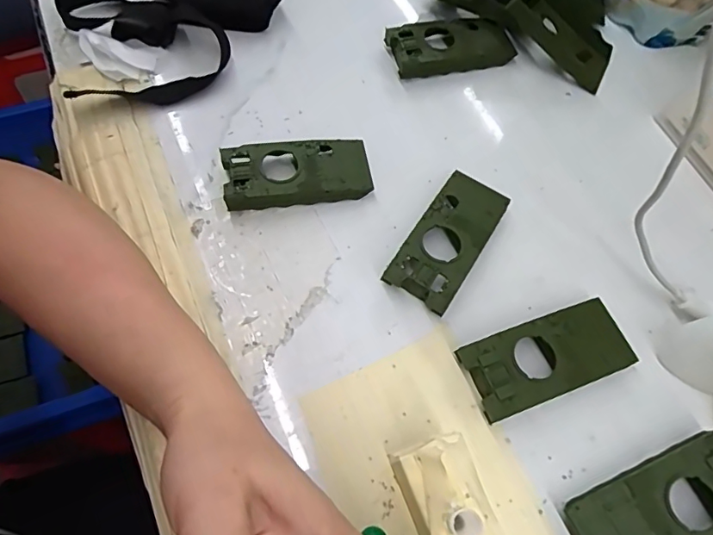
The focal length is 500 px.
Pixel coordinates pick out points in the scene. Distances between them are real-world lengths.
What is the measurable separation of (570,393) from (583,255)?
0.337ft

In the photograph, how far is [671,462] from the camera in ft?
0.960

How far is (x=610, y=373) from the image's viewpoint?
32.0cm

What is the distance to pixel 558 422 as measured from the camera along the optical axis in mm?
308

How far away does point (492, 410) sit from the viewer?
0.968 feet

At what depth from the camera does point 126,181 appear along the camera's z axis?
34.5 centimetres

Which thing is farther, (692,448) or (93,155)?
(93,155)

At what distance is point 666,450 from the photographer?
0.304 metres

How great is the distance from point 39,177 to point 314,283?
18.4cm

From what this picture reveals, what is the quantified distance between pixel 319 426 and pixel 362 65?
0.296 meters

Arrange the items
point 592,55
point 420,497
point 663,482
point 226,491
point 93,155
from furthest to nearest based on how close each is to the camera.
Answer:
1. point 592,55
2. point 93,155
3. point 663,482
4. point 420,497
5. point 226,491

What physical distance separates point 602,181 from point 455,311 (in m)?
0.166

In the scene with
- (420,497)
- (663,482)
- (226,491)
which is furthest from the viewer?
(663,482)

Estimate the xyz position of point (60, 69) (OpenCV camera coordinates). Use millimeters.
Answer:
(-243, -163, 390)

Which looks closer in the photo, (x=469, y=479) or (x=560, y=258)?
(x=469, y=479)

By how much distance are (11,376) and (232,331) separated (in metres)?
0.320

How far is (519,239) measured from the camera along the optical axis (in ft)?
1.184

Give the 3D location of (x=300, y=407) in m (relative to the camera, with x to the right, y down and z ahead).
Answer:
(-0.034, 0.085, 0.301)

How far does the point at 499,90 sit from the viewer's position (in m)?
0.416

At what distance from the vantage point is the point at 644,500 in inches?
11.06

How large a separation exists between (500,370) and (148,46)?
1.222 feet

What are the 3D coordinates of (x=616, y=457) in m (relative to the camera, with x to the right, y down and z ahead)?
(0.151, 0.110, 0.302)

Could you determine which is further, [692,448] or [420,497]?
[692,448]
